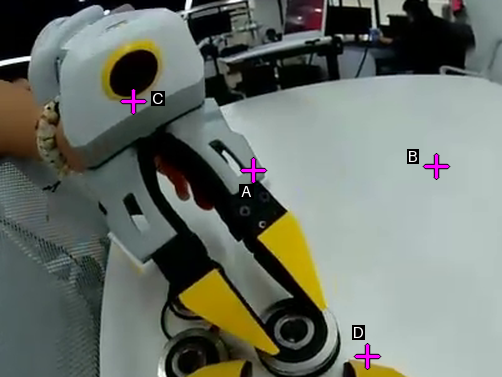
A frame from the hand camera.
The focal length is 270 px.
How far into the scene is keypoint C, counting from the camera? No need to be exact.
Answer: Approximately 0.10 m.
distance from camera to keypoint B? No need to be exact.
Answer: Approximately 0.22 m.
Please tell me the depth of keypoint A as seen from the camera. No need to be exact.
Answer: Approximately 0.13 m.
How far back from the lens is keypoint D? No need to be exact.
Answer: Approximately 0.10 m.
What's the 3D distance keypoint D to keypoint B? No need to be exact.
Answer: Approximately 0.21 m.
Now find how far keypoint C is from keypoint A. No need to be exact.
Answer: Approximately 0.07 m.
